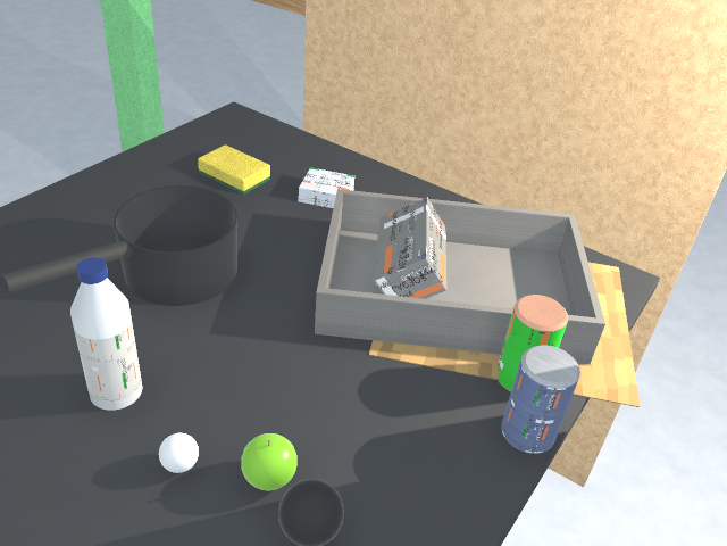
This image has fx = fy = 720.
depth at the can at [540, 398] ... 0.794m.
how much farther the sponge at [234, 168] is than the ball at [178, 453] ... 0.486m.
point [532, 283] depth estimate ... 1.106m.
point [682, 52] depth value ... 1.215m.
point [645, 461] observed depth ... 1.928m.
